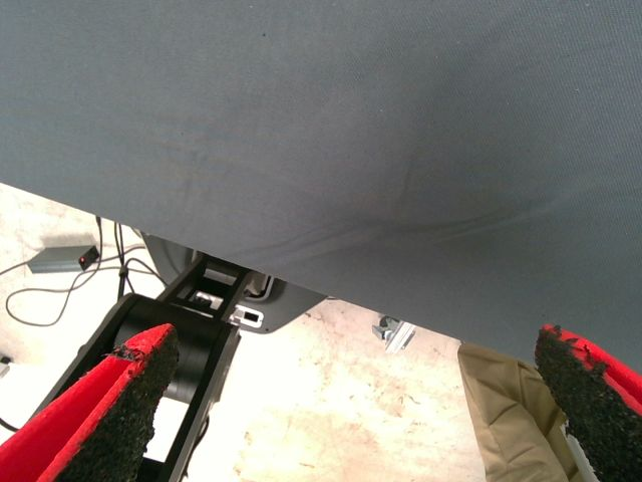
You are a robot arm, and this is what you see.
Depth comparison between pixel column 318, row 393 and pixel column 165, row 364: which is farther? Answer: pixel column 318, row 393
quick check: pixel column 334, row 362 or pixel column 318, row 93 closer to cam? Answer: pixel column 318, row 93
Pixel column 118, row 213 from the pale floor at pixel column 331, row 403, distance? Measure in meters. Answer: 1.55
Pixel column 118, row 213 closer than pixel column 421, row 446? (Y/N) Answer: Y
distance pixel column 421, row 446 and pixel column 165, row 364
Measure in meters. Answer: 1.92
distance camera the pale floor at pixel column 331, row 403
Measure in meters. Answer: 1.61
